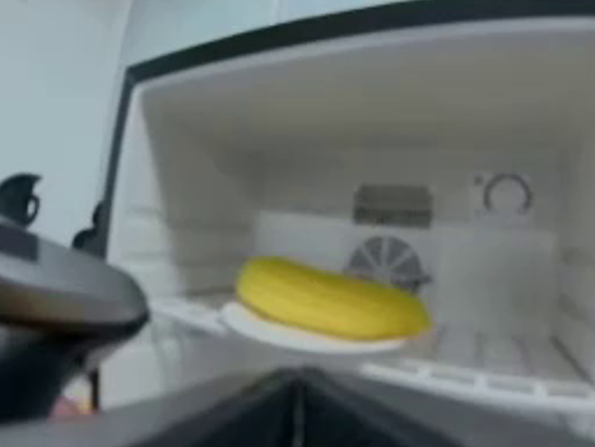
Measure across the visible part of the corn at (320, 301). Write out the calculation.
Physical size ≈ 14.8 cm
Edges: (237, 279), (424, 329)
Size in the image = √((424 − 237)² + (329 − 279)²) = 194 px
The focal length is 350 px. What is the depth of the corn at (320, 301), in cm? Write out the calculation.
Depth = focal length × physical size ÷ size in the image = 350 × 14.8 ÷ 194 = 26.7 cm
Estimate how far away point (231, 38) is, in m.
0.24
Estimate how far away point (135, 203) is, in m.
0.29
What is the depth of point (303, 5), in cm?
108.0
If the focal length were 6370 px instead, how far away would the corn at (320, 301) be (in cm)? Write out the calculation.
Depth = focal length × physical size ÷ size in the image = 6370 × 14.8 ÷ 194 = 486.0 cm
